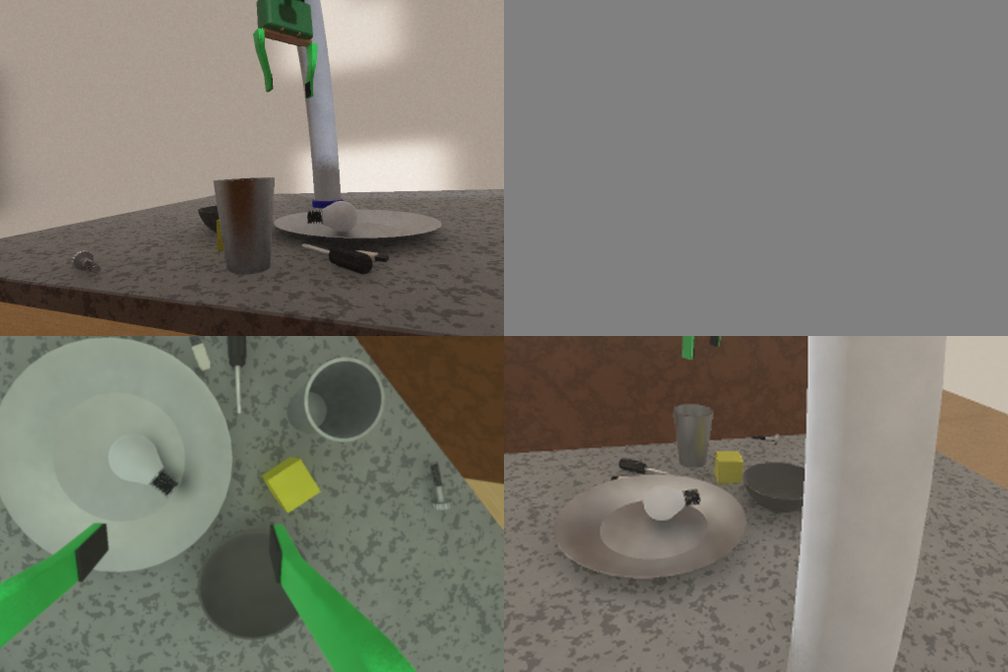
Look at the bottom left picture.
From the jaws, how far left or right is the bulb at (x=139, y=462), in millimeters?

left by 77 millimeters

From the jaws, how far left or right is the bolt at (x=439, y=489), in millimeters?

right by 285 millimeters

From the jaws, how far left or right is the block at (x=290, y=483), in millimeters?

right by 86 millimeters

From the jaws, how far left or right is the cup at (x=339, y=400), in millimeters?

right by 142 millimeters

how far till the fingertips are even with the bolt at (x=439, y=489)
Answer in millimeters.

around 241 millimeters

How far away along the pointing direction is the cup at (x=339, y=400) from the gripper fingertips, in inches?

around 8.9 inches

